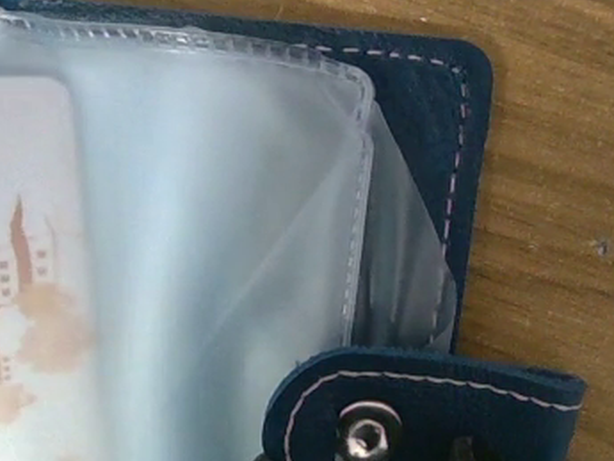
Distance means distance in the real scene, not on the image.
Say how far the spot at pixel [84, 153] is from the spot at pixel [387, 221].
around 3.8 centimetres

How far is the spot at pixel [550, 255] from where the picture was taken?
around 8.8 centimetres

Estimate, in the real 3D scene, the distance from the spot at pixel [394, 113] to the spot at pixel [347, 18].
around 1.4 centimetres

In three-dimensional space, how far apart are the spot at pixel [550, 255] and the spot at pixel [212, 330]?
around 4.4 centimetres

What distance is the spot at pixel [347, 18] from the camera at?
around 8.7 centimetres

